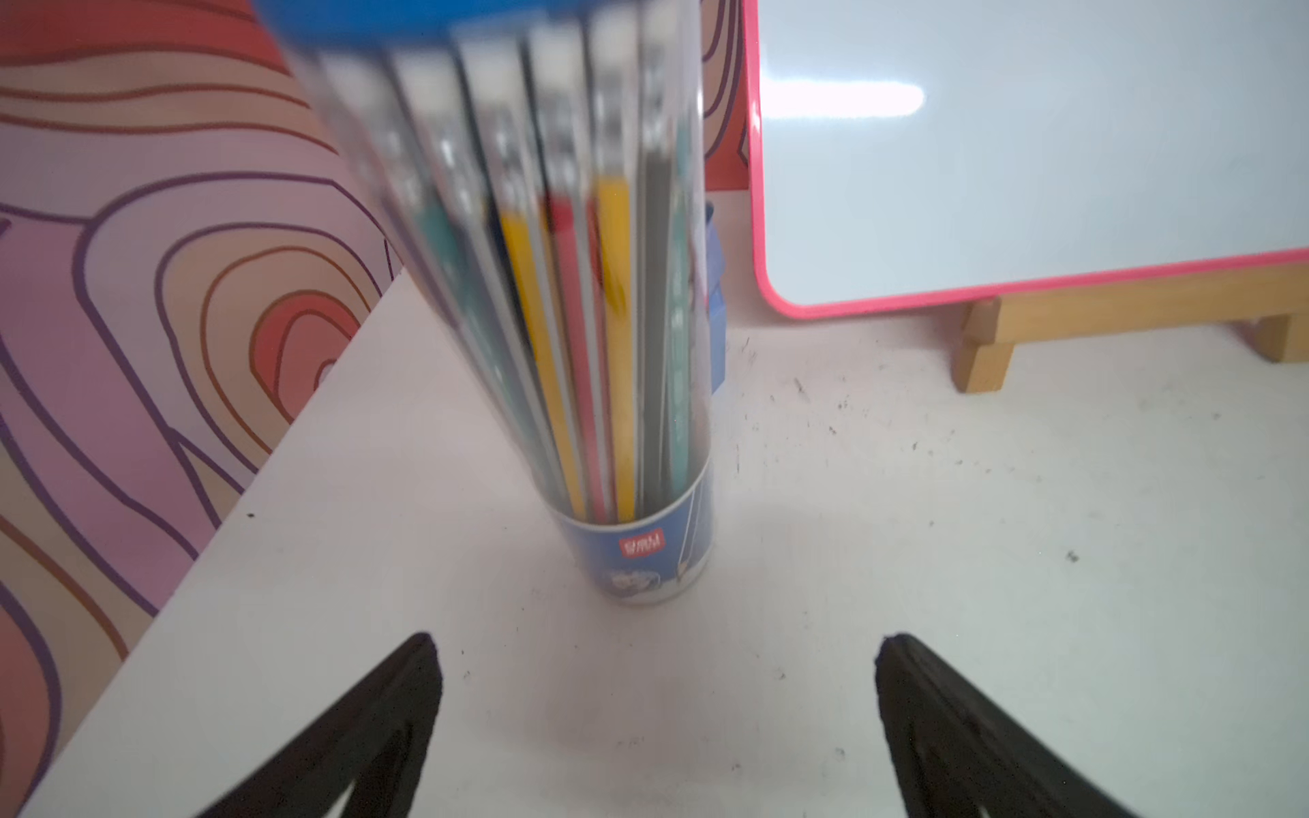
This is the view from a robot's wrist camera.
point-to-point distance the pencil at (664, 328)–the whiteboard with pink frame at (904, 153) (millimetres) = 162
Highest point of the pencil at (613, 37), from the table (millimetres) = 184
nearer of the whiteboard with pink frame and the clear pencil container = clear pencil container
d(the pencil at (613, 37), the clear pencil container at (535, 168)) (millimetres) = 19
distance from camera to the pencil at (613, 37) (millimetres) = 60
